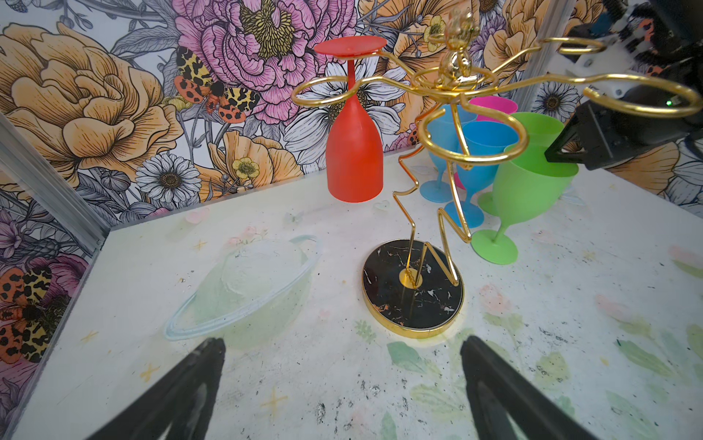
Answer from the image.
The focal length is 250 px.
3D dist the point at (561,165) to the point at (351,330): 36.2 cm
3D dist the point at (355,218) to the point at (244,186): 31.8 cm
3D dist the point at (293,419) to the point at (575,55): 51.1 cm
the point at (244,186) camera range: 64.5 cm
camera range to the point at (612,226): 45.4 cm
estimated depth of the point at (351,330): 35.8 cm
